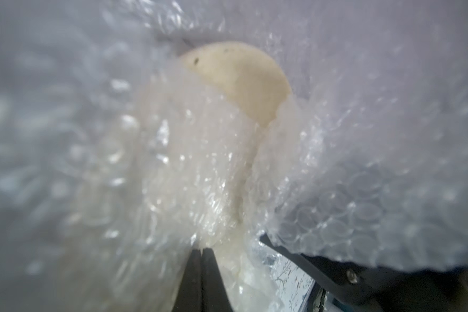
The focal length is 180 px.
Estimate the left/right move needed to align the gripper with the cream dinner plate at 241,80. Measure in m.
Right: 0.015 meters
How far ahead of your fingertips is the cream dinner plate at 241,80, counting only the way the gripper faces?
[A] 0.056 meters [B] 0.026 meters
B
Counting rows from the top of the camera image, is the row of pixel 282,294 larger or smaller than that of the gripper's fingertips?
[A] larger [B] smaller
A
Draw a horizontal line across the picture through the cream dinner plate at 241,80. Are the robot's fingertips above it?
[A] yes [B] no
B
